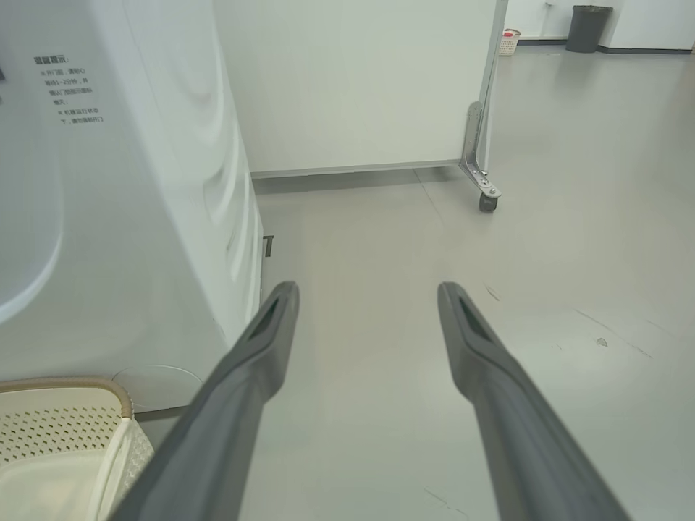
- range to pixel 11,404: 41.7 cm
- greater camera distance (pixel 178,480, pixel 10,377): Pixel 10,377
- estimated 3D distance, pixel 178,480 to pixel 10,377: 53.0 cm
